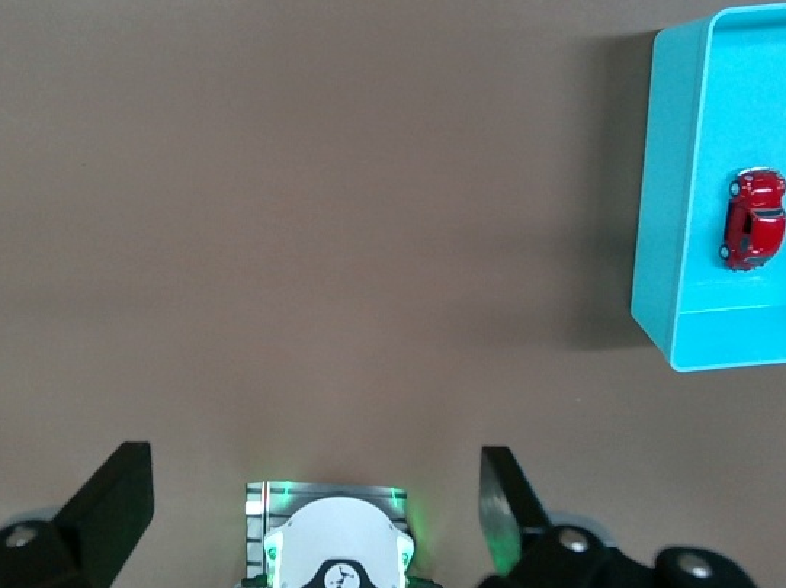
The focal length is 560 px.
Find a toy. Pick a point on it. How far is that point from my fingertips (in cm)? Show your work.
Where the fingertips would meet: pixel (320, 459), depth ~ 16.4 cm
Toy: pixel (753, 217), depth ~ 56.1 cm
Ahead = object depth - fingertip depth = 56.1 - 16.4 = 39.7 cm
Right of the fingertips ~ 40.9 cm
Down from the fingertips ~ -9.8 cm
Straight-line distance = sqrt(ahead**2 + right**2 + down**2) = sqrt(39.7**2 + 40.9**2 + (-9.8)**2) = 57.8 cm
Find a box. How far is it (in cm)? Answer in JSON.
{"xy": [676, 195], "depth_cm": 50.7}
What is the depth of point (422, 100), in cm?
54.1
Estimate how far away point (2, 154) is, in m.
0.547
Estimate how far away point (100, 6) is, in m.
0.507
